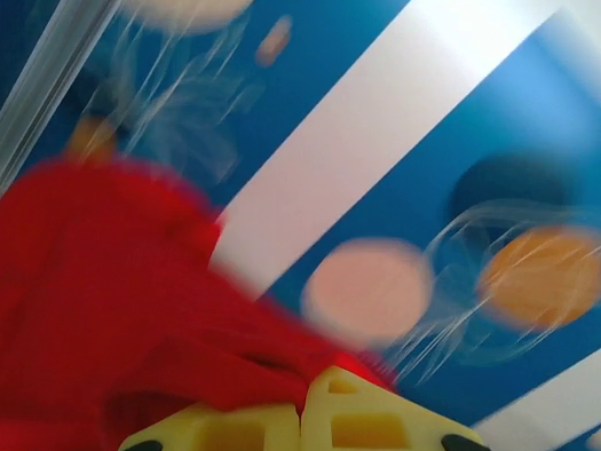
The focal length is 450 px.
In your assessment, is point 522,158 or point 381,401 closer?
point 381,401

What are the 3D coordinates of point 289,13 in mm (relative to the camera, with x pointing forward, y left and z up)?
(505, 13, 240)

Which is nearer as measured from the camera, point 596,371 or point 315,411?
point 315,411

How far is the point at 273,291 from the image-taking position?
0.662m

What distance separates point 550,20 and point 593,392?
1.784 ft

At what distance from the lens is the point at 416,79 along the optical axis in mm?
522

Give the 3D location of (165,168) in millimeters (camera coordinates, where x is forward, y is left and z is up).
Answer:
(598, 180, 76)

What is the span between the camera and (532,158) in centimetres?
54.7

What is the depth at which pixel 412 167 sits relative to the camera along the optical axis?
56.6 cm

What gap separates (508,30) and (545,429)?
2.012 ft

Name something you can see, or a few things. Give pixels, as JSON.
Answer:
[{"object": "red t-shirt", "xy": [100, 292]}]

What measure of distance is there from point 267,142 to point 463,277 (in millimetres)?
324

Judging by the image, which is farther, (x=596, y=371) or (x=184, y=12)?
(x=596, y=371)

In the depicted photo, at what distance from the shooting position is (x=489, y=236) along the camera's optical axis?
0.595m

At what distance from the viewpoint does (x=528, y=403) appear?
70.5 centimetres

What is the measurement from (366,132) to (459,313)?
0.297 meters

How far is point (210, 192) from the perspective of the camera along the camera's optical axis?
1.988ft

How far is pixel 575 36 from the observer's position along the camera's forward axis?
0.488 metres
